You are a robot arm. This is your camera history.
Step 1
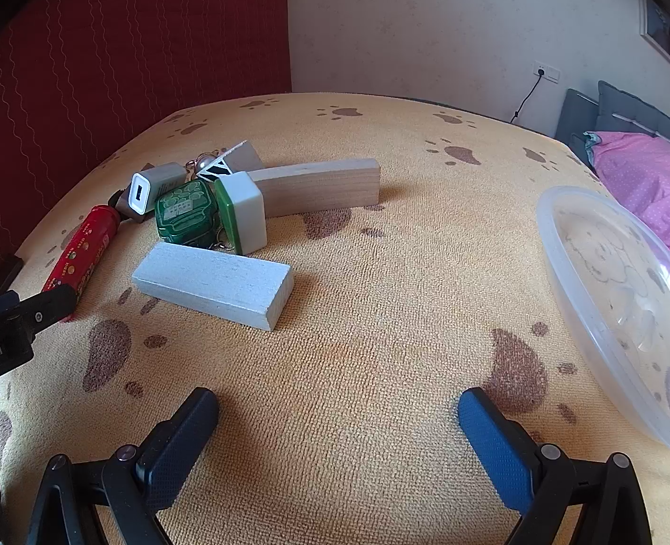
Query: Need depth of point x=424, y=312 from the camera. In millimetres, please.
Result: roughly 135 millimetres
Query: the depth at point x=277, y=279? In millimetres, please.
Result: roughly 131 millimetres
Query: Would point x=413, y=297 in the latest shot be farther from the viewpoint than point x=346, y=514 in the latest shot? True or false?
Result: true
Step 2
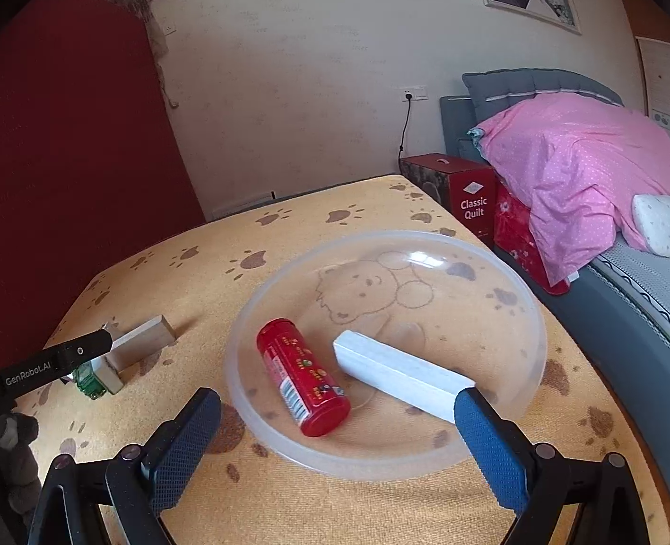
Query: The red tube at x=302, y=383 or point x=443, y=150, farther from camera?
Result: point x=443, y=150
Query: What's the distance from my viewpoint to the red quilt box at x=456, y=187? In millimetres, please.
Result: roughly 1195 millimetres
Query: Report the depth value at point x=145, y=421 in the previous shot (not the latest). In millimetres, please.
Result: roughly 96 millimetres
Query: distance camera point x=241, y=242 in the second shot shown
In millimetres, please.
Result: roughly 431 millimetres
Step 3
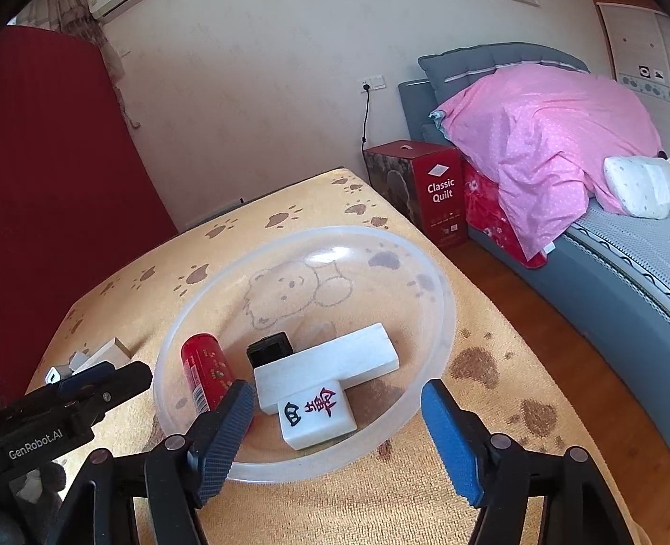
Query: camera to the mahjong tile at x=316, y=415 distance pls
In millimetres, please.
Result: roughly 141 millimetres
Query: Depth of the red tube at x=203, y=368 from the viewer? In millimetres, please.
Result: roughly 179 millimetres
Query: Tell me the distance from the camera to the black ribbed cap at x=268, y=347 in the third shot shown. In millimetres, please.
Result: roughly 184 millimetres
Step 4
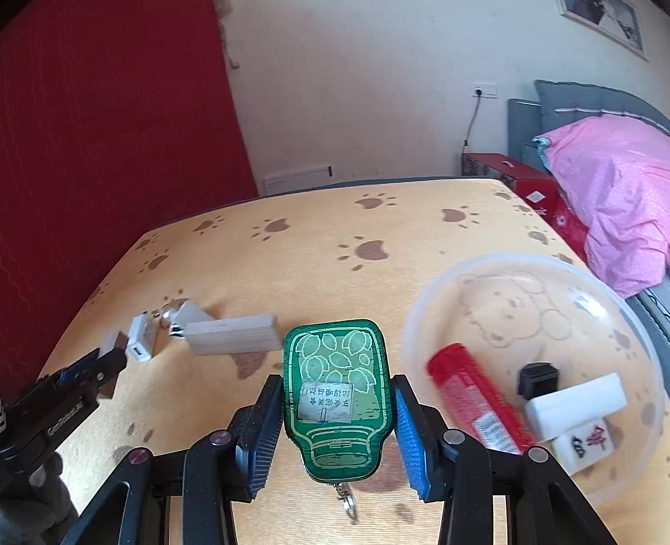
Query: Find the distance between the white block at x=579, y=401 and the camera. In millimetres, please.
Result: roughly 129 millimetres
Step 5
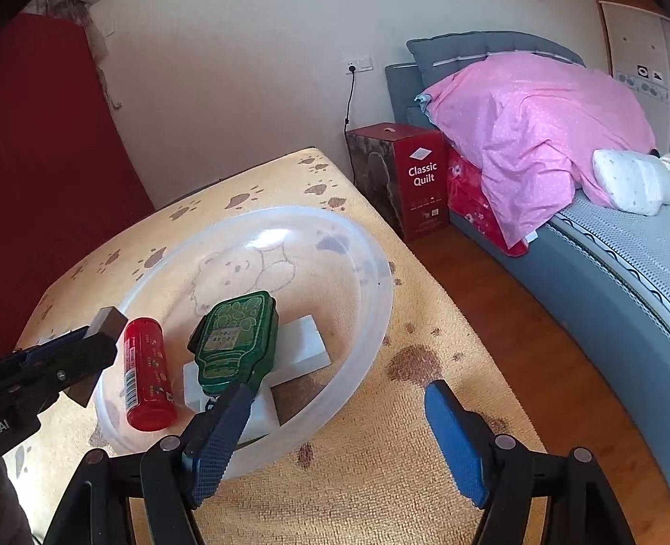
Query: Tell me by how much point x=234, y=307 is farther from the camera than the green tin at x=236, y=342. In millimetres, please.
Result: roughly 25 millimetres
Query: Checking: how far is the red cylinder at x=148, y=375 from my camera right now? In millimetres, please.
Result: roughly 150 millimetres
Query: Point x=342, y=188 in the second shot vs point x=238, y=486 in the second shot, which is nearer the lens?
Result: point x=238, y=486 in the second shot
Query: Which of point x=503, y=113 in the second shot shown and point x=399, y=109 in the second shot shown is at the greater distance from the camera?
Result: point x=399, y=109 in the second shot shown
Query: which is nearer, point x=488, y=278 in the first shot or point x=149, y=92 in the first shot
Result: point x=488, y=278 in the first shot
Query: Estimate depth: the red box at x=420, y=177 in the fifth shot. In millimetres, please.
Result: roughly 1258 millimetres
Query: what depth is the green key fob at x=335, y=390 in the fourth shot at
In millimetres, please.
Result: roughly 104 millimetres
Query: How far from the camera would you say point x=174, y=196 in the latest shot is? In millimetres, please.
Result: roughly 1533 millimetres
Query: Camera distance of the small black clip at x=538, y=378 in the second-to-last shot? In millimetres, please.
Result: roughly 147 millimetres
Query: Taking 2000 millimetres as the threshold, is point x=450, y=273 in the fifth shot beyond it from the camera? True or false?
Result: false
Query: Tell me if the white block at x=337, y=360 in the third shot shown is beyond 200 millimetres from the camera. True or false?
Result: false
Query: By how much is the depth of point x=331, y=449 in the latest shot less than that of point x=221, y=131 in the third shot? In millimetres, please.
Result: 1310 millimetres
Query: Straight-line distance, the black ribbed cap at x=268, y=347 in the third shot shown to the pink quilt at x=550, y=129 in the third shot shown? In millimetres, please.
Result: roughly 1080 millimetres
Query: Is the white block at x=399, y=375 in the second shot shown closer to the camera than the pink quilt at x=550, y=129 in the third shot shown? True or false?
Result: true
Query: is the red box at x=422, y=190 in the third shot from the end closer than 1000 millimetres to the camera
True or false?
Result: false
